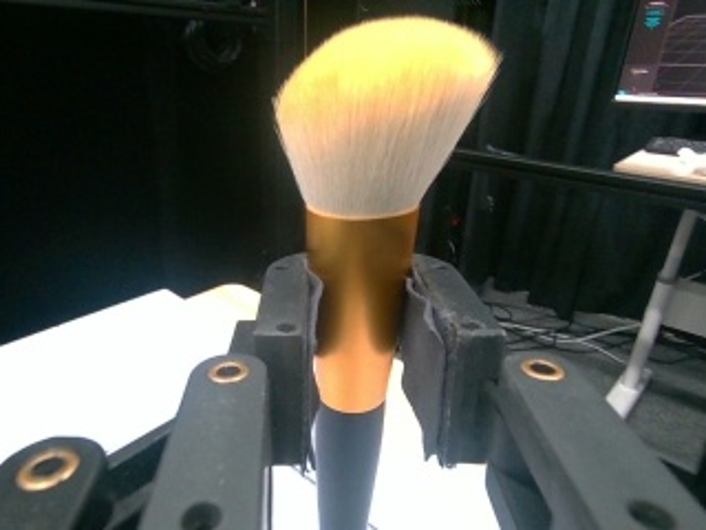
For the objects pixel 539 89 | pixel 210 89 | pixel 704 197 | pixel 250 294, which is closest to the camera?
pixel 250 294

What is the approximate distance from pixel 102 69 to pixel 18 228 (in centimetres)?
39.2

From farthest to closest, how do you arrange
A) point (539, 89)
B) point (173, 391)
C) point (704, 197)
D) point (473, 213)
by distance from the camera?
point (539, 89)
point (473, 213)
point (704, 197)
point (173, 391)

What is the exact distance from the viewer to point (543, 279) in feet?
6.62

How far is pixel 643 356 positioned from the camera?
1480 millimetres

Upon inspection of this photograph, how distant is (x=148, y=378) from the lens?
0.40m

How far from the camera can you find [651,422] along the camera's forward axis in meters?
1.47

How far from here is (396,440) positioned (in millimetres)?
364

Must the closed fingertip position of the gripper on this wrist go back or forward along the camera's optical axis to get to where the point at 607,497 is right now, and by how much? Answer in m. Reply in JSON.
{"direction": "back", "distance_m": 0.065}

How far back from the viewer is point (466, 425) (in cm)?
7.5

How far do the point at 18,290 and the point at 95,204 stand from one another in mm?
256

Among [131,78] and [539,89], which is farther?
[539,89]

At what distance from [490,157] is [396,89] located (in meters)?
1.03

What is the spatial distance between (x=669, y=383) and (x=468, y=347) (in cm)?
192.4

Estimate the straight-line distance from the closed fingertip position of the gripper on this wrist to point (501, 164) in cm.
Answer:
98.5

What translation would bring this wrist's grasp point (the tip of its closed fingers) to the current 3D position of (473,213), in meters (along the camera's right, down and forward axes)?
(0.361, -0.164, 1.374)

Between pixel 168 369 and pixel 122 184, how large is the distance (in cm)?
87.0

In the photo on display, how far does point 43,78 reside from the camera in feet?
3.04

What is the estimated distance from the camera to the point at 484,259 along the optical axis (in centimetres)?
187.8

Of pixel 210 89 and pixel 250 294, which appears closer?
pixel 250 294

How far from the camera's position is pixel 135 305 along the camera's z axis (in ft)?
1.69

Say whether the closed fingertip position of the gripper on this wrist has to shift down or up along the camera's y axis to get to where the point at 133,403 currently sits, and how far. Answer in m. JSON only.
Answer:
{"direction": "down", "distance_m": 0.105}

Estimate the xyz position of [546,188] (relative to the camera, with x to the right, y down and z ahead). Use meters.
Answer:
(0.751, -0.298, 1.934)

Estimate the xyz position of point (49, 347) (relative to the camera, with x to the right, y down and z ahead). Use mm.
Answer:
(-286, 78, 429)

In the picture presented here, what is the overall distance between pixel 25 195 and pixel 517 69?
5.354 feet

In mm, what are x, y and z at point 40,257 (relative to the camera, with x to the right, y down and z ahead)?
(-704, -17, 1028)

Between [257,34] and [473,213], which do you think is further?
[473,213]
